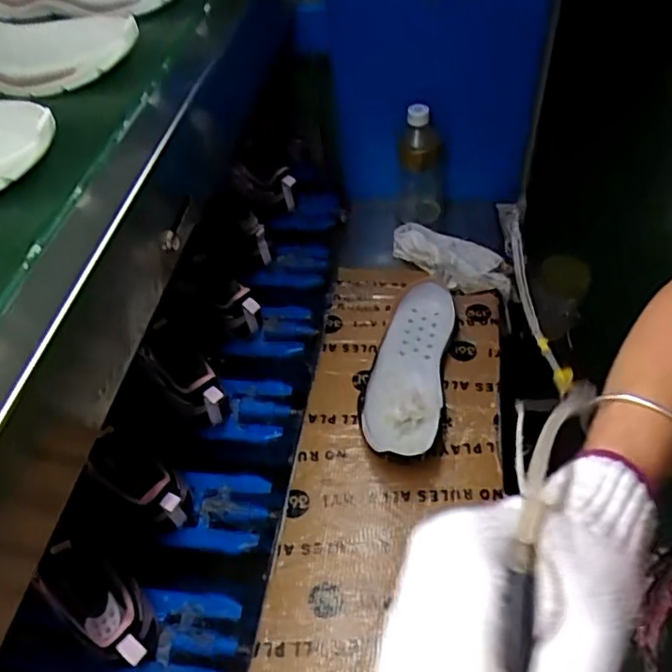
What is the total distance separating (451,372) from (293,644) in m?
0.346

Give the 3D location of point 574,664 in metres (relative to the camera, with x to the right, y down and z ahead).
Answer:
(0.082, 0.113, 0.203)

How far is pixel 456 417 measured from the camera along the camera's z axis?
688mm

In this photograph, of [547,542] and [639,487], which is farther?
[639,487]

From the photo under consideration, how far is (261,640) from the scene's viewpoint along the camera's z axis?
0.557 m

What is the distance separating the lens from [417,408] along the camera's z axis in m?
0.669

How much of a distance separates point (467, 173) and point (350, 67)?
0.333 meters

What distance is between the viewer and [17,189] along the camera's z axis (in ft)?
1.359

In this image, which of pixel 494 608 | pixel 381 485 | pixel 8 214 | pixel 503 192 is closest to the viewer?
pixel 494 608

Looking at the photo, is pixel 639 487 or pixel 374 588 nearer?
pixel 639 487

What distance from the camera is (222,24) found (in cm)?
59.5

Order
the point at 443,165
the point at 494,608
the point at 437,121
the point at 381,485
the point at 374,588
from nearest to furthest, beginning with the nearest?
the point at 494,608, the point at 374,588, the point at 381,485, the point at 437,121, the point at 443,165

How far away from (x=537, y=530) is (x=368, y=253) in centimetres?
70.0

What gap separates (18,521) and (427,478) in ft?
1.446

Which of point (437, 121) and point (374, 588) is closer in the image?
point (374, 588)

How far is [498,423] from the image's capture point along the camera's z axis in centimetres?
69.0

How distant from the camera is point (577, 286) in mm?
861

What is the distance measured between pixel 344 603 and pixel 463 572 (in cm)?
39.4

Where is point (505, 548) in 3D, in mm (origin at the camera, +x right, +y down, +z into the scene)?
(63, 79, 221)

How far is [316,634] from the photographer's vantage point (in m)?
0.558

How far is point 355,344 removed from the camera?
0.762m

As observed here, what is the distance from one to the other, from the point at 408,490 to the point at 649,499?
1.299 ft

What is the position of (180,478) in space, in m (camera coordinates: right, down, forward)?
(-0.183, 0.168, 0.700)
